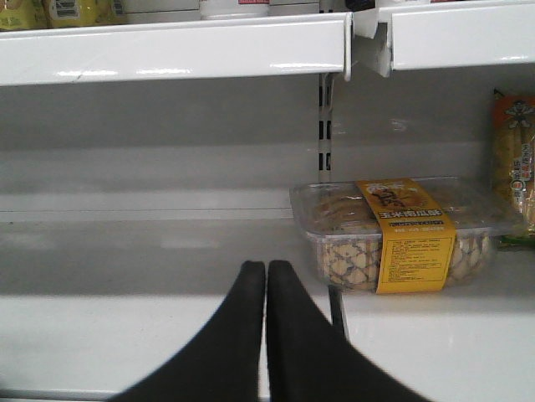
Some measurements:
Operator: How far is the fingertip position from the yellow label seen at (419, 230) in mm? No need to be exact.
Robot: The gap between the jaw tips and the yellow label seen at (419, 230) is about 340 millimeters.
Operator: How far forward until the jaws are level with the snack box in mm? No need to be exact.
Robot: The fingertips would come level with the snack box after a forward move of 332 millimeters.
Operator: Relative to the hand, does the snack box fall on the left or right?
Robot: With respect to the fingers, the snack box is located on the right.
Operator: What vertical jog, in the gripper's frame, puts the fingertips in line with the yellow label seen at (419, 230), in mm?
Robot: The gripper's vertical error to the yellow label seen at (419, 230), expressed in its own frame, is 121 millimeters down.
